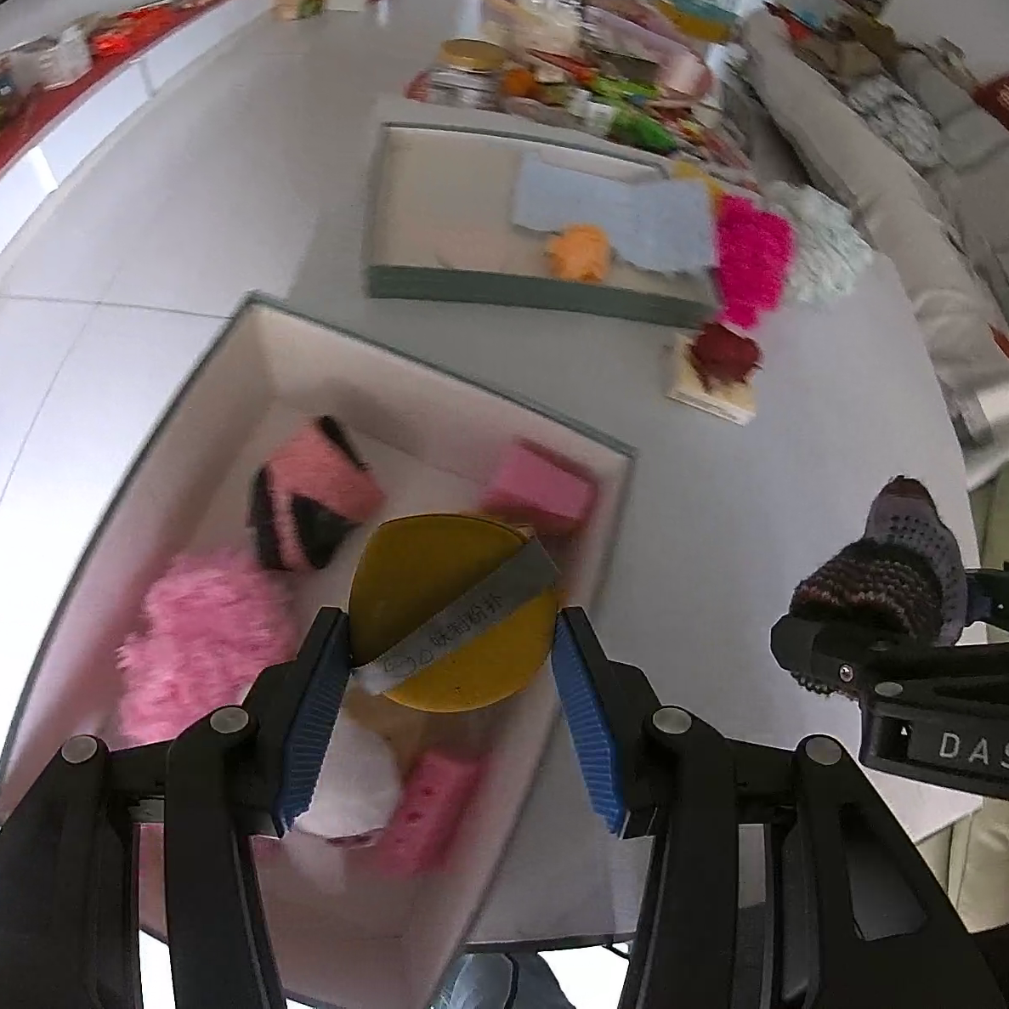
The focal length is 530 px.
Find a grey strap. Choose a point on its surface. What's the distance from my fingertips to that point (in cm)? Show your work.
Where the fingertips would meet: at (449, 620), depth ~ 13.1 cm
Grey strap: at (529, 573), depth ~ 10.6 cm
Ahead = object depth - fingertip depth = 10.6 - 13.1 = -2.5 cm
Right of the fingertips ~ 1.6 cm
Down from the fingertips ~ -1.6 cm
Distance = sqrt(ahead**2 + right**2 + down**2) = sqrt((-2.5)**2 + 1.6**2 + (-1.6)**2) = 3.4 cm
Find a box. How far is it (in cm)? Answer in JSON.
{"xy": [259, 373], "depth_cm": 29.3}
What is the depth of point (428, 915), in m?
0.197
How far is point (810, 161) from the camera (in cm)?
138.4
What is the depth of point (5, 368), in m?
0.911
